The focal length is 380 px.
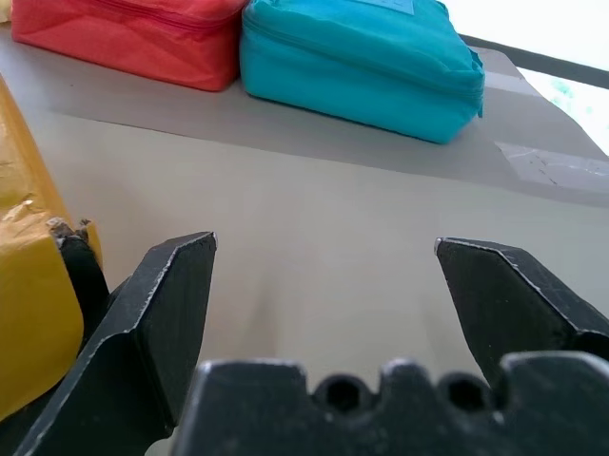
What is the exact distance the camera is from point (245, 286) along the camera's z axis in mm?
121

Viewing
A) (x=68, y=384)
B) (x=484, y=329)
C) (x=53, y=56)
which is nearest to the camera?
(x=68, y=384)

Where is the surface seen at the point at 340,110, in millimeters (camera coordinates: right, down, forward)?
(26, -75, 239)

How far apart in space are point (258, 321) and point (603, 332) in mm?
82

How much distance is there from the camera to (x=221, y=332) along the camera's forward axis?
0.344 feet

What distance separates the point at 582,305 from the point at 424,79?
19.2 centimetres

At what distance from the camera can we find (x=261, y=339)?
0.11 metres

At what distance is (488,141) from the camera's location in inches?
11.10

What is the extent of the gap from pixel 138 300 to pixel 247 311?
55 mm

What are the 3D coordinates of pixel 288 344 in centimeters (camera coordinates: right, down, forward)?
(-0.3, 3.5, 11.1)

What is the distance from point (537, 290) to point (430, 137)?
0.677 ft

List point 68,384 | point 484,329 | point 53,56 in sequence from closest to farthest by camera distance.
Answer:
point 68,384
point 484,329
point 53,56

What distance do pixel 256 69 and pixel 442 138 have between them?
5.16 inches

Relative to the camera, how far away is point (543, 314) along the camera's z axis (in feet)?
0.21

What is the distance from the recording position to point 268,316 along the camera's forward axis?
11.5 centimetres

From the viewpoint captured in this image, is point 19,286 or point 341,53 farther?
point 341,53

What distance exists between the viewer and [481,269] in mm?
82

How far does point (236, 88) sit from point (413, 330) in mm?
195

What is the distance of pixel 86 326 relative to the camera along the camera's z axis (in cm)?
6.2

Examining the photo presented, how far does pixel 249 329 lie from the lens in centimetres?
11.0

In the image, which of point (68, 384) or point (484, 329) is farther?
point (484, 329)

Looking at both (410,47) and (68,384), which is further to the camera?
(410,47)

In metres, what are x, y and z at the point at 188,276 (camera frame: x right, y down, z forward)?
(-0.023, 0.010, 0.077)
